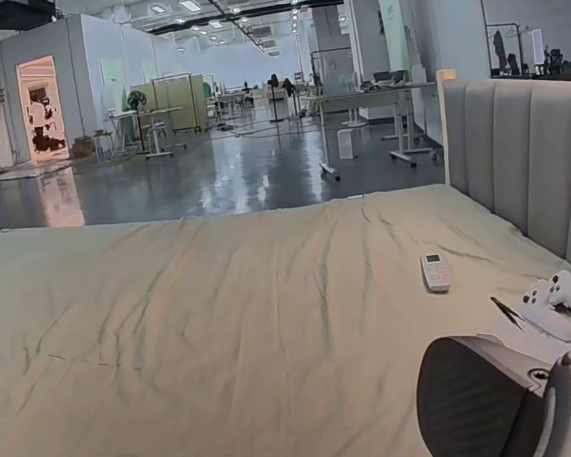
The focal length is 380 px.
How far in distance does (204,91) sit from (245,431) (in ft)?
22.683

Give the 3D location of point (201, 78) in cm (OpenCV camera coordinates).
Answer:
(-150.4, -275.9, 653.4)

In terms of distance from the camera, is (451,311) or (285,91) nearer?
(451,311)

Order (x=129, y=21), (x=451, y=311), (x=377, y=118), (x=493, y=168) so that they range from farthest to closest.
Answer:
(x=129, y=21) > (x=377, y=118) > (x=493, y=168) > (x=451, y=311)

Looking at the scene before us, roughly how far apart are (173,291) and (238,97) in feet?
20.981

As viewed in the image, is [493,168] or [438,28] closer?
[493,168]

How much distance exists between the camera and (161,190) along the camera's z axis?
380.7cm

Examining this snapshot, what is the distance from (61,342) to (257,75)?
6862 mm

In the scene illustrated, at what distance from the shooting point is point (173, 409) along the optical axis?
49.6 cm

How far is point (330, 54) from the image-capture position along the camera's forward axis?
6.562 m

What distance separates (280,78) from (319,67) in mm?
755

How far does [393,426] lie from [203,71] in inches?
287.57

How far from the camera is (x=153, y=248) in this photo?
1.059 m

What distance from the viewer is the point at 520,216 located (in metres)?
0.844

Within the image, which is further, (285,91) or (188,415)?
(285,91)

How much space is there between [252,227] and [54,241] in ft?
2.275

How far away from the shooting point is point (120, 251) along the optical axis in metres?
1.057

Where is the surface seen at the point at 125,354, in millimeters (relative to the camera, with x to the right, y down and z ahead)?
(-266, 229, 610)

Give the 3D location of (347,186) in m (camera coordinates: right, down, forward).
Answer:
(0.516, -0.337, 3.146)

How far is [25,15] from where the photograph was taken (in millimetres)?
5192

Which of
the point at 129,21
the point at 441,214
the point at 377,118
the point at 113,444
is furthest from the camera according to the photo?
the point at 129,21

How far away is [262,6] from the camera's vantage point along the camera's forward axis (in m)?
6.617

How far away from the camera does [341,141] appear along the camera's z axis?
13.160ft
